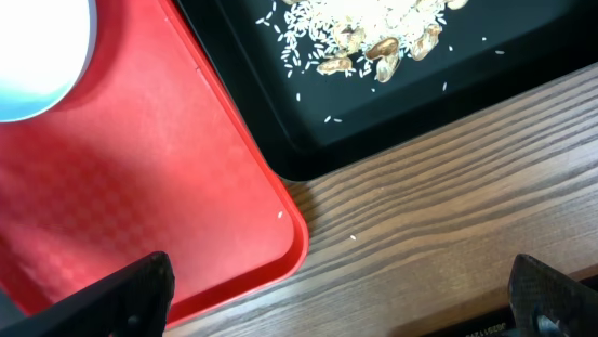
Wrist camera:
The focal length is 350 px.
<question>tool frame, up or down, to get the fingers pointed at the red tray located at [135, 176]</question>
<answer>down</answer>
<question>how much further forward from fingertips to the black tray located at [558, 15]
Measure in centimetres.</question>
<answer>18.9cm</answer>
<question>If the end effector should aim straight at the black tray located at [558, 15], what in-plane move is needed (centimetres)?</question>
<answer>right: 15.2cm; up: 5.0cm</answer>
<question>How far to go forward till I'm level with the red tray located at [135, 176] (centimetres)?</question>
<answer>19.1cm</answer>
